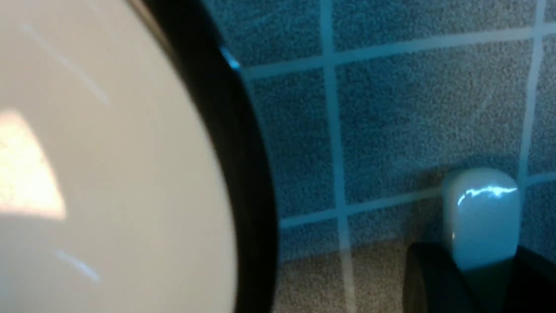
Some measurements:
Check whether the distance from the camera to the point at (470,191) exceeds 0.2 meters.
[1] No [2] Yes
[1]
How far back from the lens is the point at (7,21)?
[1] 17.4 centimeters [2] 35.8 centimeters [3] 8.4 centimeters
[3]
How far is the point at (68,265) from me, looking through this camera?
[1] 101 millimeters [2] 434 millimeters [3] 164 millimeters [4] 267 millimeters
[1]
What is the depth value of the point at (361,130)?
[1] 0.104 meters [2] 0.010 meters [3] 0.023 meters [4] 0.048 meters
[1]
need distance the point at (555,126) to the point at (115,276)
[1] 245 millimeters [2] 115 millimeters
[2]
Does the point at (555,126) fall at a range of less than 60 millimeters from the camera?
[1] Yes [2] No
[2]
